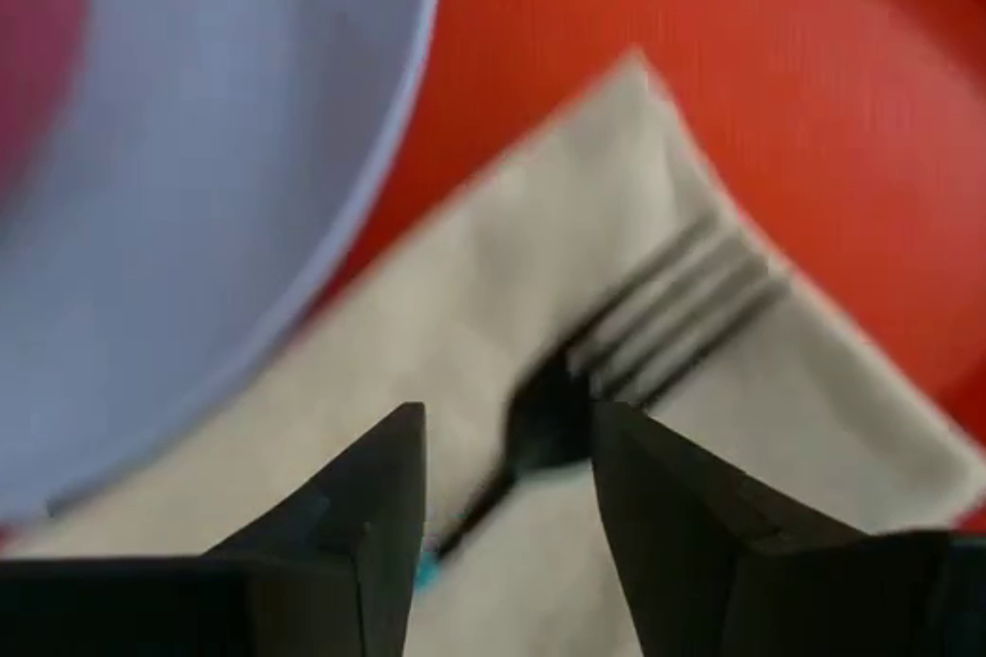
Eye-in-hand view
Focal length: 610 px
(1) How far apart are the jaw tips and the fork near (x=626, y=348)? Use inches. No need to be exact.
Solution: 2 inches.
